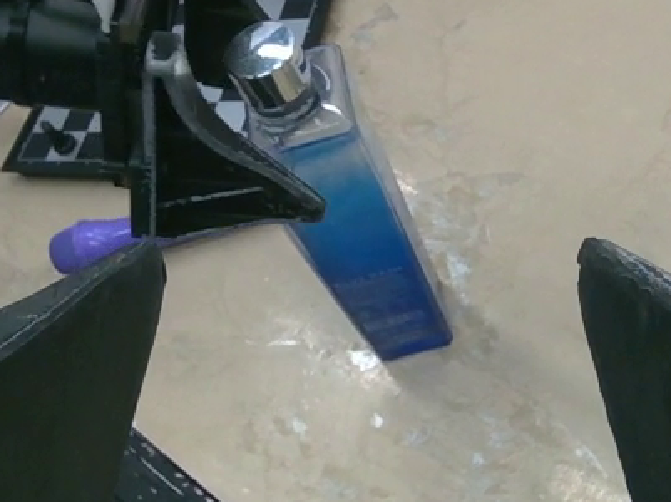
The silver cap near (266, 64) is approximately 33 mm in width.
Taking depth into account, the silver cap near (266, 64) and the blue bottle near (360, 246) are 134 mm apart.
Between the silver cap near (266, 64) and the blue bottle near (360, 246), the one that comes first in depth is the silver cap.
